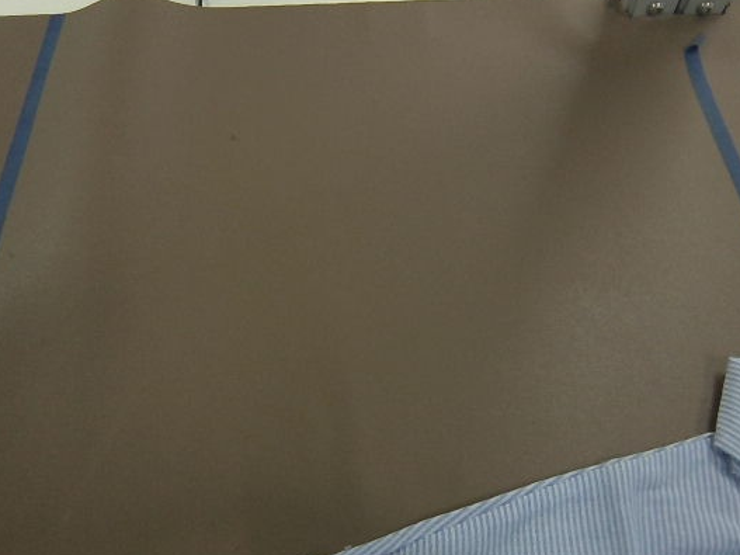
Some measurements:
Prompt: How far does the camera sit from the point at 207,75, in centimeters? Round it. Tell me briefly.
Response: From where the picture was taken, the point at 207,75 is about 40 cm away.

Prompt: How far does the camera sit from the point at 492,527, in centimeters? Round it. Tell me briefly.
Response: From where the picture was taken, the point at 492,527 is about 26 cm away.

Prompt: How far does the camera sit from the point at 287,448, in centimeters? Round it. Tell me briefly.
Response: From where the picture was taken, the point at 287,448 is about 28 cm away.

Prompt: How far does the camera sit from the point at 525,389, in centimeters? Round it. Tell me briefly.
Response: From where the picture was taken, the point at 525,389 is about 29 cm away.

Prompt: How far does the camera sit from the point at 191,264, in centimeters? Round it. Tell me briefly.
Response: From where the picture was taken, the point at 191,264 is about 33 cm away.

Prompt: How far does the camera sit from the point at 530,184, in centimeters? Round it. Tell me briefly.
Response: From where the picture was taken, the point at 530,184 is about 35 cm away.

